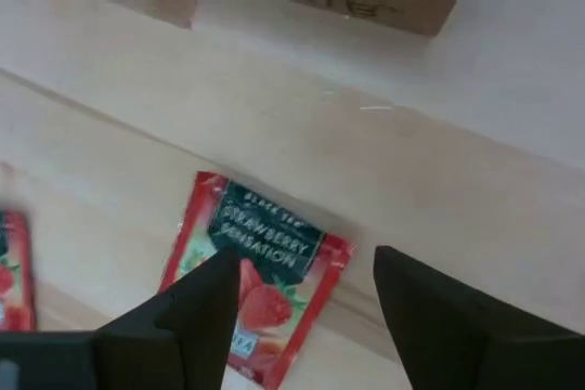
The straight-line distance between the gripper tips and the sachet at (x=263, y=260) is 0.031m.
